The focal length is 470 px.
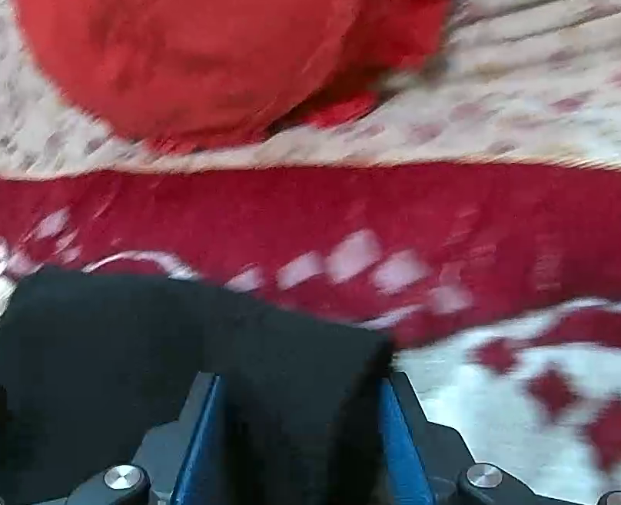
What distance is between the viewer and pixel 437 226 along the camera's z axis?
9.00 inches

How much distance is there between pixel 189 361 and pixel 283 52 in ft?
0.82

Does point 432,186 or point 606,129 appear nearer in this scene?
point 432,186

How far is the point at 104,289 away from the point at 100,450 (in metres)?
0.07

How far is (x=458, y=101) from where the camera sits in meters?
0.36

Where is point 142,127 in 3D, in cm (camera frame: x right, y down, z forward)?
(-16.1, -12.1, 42.6)

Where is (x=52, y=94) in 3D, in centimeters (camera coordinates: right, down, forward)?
(-34.6, -21.6, 54.8)

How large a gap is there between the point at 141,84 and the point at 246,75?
9.7 cm

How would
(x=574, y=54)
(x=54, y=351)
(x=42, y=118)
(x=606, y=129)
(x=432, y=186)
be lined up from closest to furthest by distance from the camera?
(x=54, y=351) < (x=432, y=186) < (x=606, y=129) < (x=574, y=54) < (x=42, y=118)

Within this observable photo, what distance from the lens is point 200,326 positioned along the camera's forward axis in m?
0.17

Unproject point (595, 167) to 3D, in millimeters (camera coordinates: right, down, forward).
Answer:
(162, -49, 231)

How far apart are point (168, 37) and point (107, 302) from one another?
236mm

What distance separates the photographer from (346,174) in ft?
0.94

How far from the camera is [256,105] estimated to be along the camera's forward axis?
1.223ft

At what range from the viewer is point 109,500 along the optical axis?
68 mm

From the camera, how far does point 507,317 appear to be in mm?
186

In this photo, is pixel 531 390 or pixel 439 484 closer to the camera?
pixel 439 484

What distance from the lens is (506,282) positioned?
19.7 cm

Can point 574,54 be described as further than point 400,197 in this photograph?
Yes

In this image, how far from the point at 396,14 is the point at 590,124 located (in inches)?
6.43

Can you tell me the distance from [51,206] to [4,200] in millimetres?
146

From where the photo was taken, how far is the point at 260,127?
1.297 feet

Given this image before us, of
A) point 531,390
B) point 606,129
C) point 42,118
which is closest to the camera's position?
point 531,390
